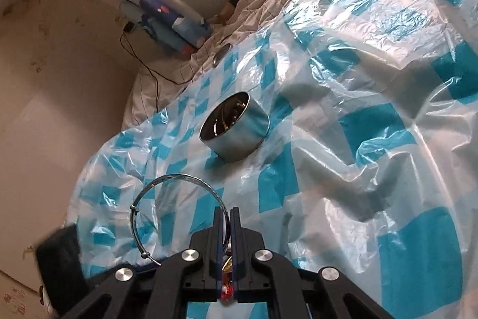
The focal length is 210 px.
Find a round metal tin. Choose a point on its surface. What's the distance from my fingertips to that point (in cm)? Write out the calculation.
Where the fingertips would meet: pixel (228, 220), depth ~ 12.9 cm
Round metal tin: pixel (235, 127), depth ~ 27.0 cm
Ahead = object depth - fingertip depth = 27.0 - 12.9 = 14.1 cm
Right of the fingertips ~ 1.0 cm
Down from the fingertips ~ -8.1 cm
Total distance = sqrt(ahead**2 + right**2 + down**2) = sqrt(14.1**2 + 1.0**2 + (-8.1)**2) = 16.3 cm
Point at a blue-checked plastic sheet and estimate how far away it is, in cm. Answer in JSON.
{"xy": [380, 145], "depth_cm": 13.2}
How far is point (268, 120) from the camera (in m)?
0.290
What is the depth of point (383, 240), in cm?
9.5
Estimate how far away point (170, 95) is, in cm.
85.3
